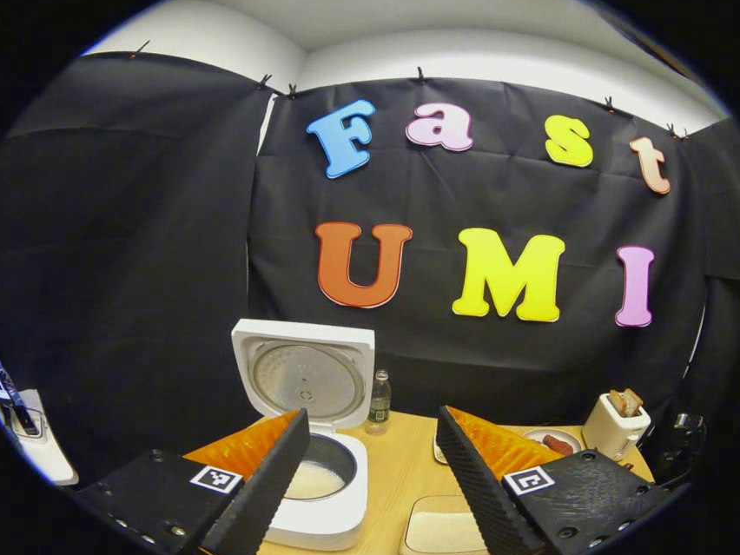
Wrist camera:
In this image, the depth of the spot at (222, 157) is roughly 774 mm.
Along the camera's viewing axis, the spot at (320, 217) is 910 mm out.
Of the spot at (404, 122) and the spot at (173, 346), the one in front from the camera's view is the spot at (173, 346).
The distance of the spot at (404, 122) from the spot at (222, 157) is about 633 mm.
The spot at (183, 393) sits 676 mm from the camera.
